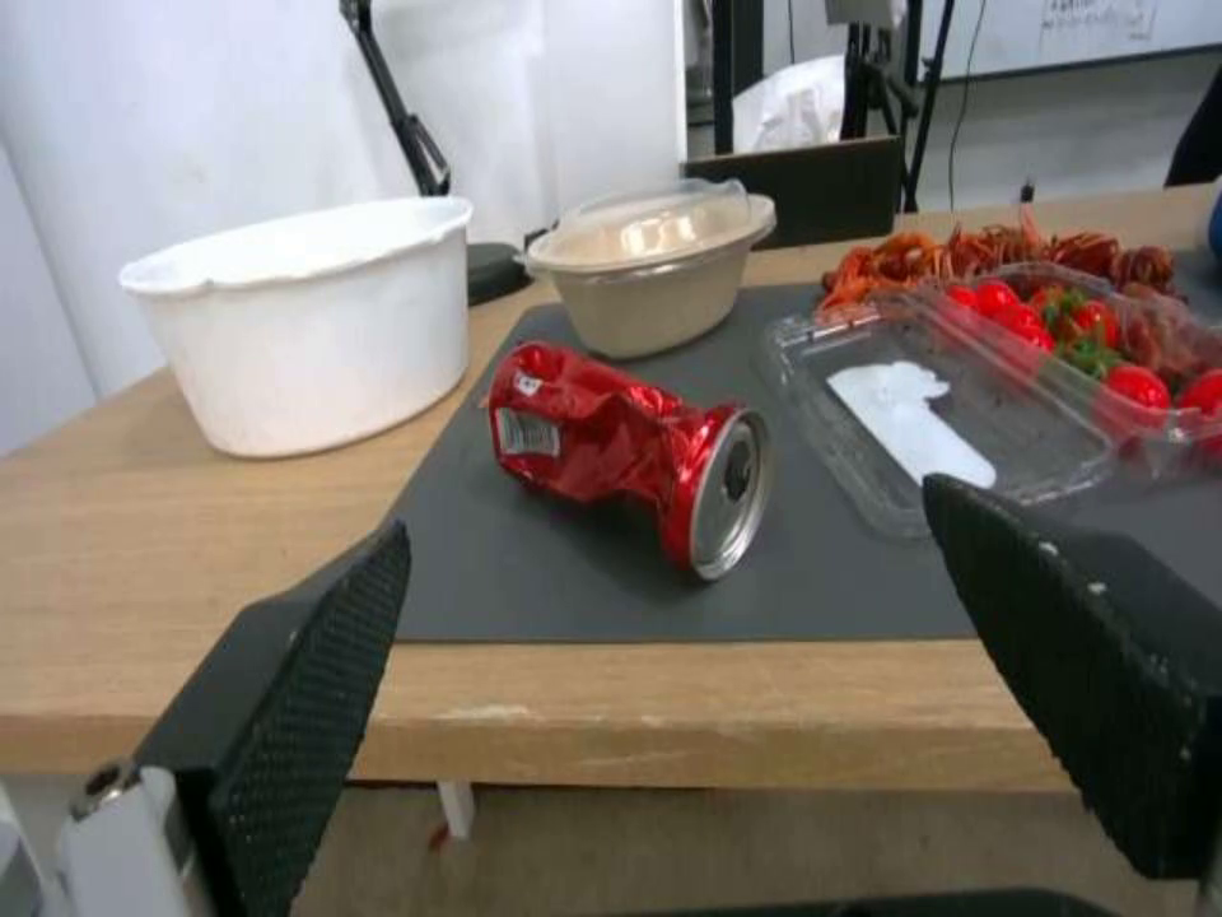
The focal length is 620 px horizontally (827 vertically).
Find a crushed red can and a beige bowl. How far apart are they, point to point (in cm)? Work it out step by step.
Crushed red can: pixel (583, 431), depth ≈ 26.5 cm
Beige bowl: pixel (642, 269), depth ≈ 38.9 cm
Gap in the image plane ≈ 8.7 cm
Depth gap = 38.9 − 26.5 = 12.4 cm
Straight-line distance = √(gap in the image plane² + depth gap²) = √(8.7² + 12.4²) = 15.1 cm
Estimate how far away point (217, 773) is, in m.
0.065
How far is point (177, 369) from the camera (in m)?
0.374
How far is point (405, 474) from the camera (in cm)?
35.4
